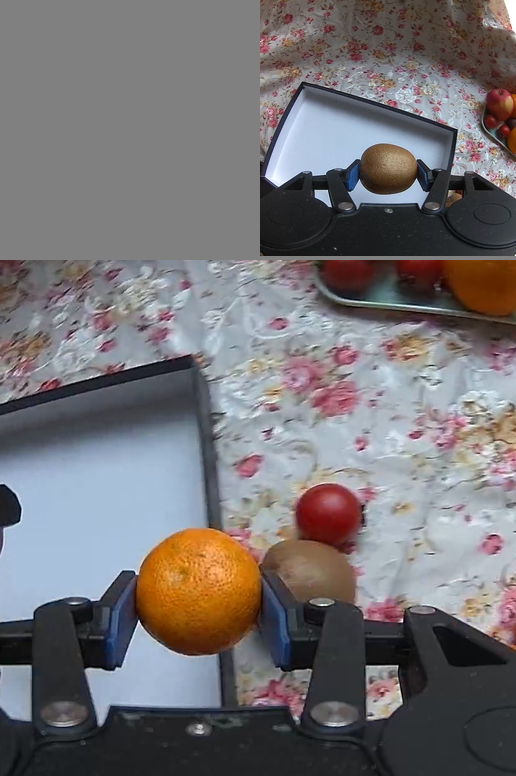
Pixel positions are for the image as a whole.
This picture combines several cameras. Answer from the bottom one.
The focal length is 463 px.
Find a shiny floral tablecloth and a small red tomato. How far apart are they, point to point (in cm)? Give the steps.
Shiny floral tablecloth: at (468, 435), depth ≈ 24.0 cm
Small red tomato: at (329, 513), depth ≈ 22.8 cm
Difference across the image ≈ 10.2 cm
Depth difference = 24.0 - 22.8 = 1.2 cm
Total distance = √(difference across the image² + depth difference²) = √(10.2² + 1.2²) = 10.3 cm
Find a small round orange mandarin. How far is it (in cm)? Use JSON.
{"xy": [197, 599], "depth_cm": 10.8}
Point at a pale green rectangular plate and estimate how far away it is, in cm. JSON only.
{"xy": [388, 299], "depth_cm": 28.0}
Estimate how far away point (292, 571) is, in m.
0.210
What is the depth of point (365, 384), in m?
0.270
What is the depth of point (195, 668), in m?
0.245
